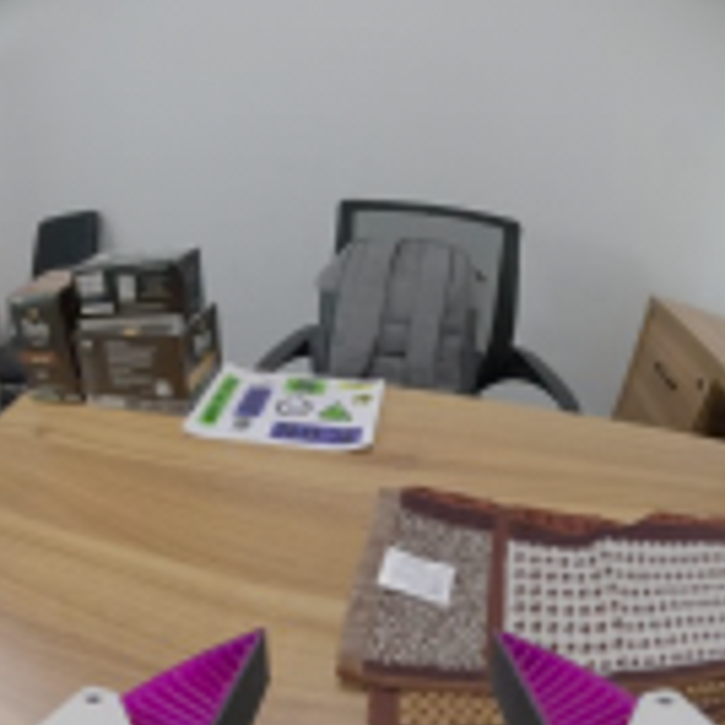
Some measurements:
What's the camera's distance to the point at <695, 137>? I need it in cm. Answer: 122.4
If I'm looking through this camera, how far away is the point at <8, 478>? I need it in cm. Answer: 36.9
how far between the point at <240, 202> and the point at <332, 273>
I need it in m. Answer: 0.795
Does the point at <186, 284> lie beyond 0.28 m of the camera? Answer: Yes
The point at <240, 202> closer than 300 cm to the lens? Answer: Yes
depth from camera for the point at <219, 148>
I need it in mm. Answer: 1472
